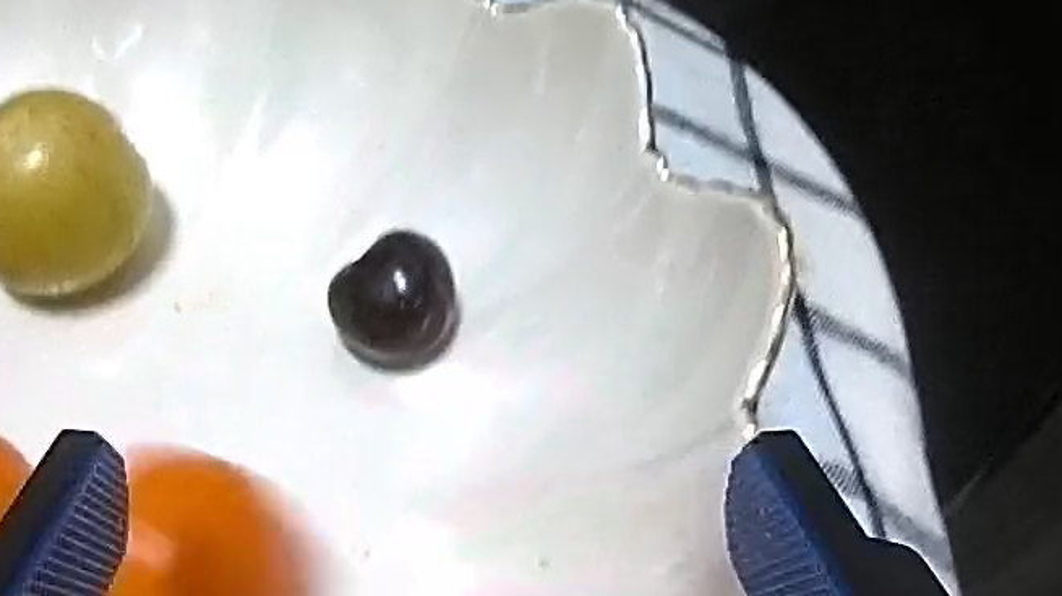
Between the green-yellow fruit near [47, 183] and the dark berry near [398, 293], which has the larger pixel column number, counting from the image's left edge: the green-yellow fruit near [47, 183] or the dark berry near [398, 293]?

The dark berry.

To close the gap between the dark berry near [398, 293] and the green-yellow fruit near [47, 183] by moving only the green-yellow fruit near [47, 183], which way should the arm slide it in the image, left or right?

Right.

